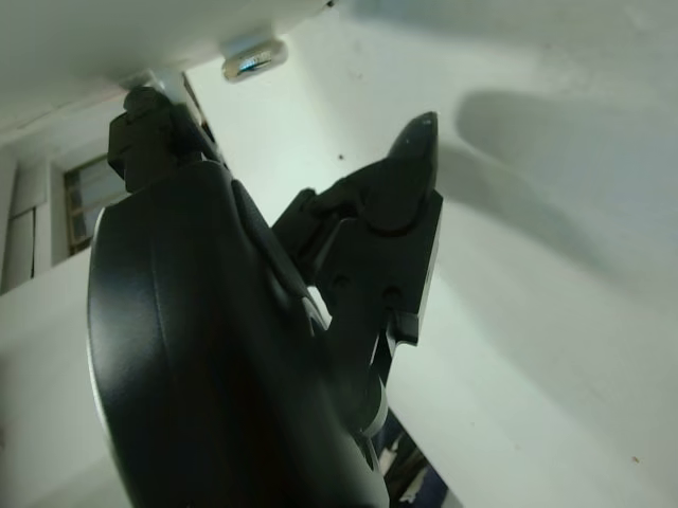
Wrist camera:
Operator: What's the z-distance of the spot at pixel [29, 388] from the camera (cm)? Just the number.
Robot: 209.5
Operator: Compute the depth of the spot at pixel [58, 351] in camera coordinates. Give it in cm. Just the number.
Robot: 218.2
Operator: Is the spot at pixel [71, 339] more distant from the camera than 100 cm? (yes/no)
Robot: Yes.
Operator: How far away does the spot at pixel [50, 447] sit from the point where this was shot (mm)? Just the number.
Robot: 1972
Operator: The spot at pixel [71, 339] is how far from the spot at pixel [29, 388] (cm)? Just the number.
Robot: 40.5
